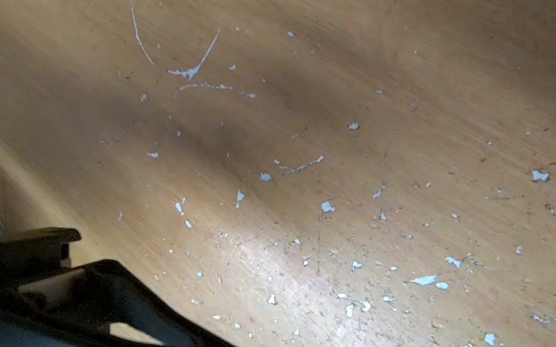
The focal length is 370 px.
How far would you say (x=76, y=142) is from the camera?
0.34m

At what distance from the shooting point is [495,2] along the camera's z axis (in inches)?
8.63

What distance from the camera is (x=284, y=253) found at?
26.9 cm

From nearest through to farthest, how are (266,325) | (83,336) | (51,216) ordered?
(83,336) < (266,325) < (51,216)

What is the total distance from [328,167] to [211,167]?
9.1 centimetres

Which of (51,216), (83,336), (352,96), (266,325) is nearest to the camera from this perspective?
(83,336)

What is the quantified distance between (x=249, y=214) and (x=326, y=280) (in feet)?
0.23

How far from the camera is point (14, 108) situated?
0.37m

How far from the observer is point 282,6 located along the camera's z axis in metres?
0.26

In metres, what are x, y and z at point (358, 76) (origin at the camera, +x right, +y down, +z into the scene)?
(0.050, -0.056, 0.247)

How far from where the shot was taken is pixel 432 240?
234mm

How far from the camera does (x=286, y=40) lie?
0.863ft

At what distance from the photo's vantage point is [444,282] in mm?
232

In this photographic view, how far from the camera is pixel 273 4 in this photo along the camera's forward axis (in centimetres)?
26.5

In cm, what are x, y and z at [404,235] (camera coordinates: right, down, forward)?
(7.8, 3.7, 23.9)

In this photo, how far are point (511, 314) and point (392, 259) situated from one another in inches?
2.67

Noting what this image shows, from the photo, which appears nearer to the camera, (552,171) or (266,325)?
(552,171)

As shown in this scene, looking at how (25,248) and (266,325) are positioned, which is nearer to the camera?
(25,248)

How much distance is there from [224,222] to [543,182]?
0.20 meters

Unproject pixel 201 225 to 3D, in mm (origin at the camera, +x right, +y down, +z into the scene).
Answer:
(-62, 40, 294)

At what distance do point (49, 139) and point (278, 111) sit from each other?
244 millimetres

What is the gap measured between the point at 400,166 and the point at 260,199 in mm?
97

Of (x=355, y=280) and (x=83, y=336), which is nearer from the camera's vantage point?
(x=83, y=336)
